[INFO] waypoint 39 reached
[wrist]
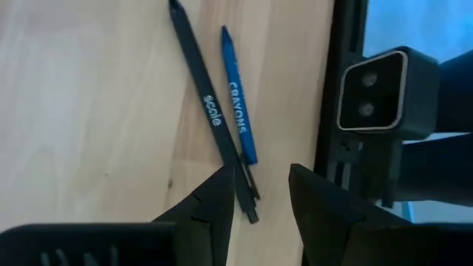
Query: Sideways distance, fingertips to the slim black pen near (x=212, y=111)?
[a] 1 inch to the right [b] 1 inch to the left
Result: [b]
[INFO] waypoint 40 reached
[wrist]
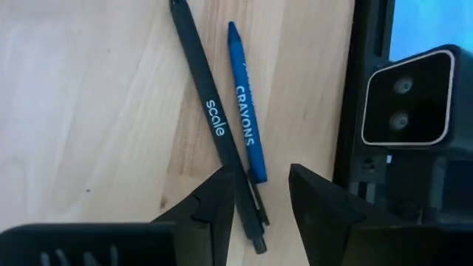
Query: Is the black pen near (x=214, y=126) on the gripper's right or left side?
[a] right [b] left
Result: [b]
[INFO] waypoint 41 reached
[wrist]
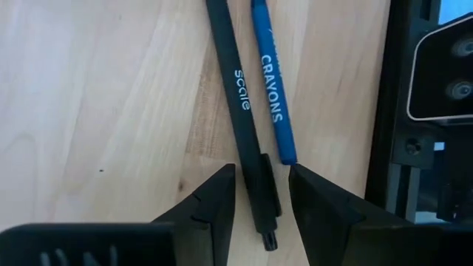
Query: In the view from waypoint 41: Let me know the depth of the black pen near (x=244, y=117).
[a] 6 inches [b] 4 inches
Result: [b]
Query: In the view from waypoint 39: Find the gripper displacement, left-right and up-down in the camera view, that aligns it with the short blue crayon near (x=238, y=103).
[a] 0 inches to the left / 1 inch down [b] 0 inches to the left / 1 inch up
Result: [b]
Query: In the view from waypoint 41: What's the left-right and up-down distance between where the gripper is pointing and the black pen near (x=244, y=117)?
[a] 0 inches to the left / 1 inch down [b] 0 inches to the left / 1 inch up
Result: [b]
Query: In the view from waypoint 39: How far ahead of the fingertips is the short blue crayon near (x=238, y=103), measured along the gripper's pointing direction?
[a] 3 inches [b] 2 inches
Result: [b]
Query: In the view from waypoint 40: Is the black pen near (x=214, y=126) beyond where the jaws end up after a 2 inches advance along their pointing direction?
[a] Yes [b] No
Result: [b]
